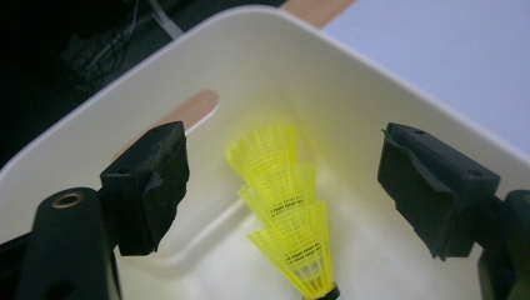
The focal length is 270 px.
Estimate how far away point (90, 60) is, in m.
1.55
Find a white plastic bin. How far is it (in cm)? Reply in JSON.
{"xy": [284, 76], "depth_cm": 18.0}
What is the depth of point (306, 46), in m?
0.14
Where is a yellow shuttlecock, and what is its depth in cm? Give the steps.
Pixel: (264, 150)
Endpoints: (230, 163), (296, 138)
Size in the image = √((296 − 230)² + (163 − 138)²) = 71 px
Real size ≈ 5.8 cm
Depth = focal length × real size / size in the image = 270 × 5.8 / 71 = 22.1 cm
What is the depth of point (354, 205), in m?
0.23
